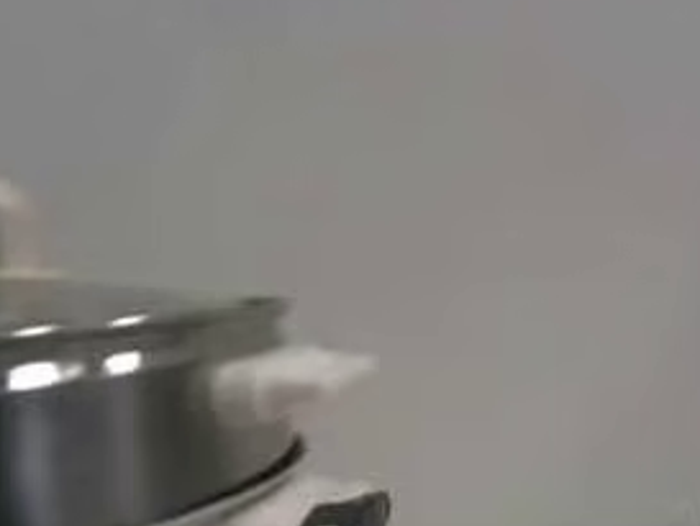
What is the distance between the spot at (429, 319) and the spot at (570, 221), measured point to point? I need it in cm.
10.2 cm
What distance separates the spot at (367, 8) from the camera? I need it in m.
0.496 m
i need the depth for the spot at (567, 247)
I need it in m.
0.487 m
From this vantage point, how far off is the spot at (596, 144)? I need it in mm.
482 mm
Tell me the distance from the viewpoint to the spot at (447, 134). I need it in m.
0.493 m
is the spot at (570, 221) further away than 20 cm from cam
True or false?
True
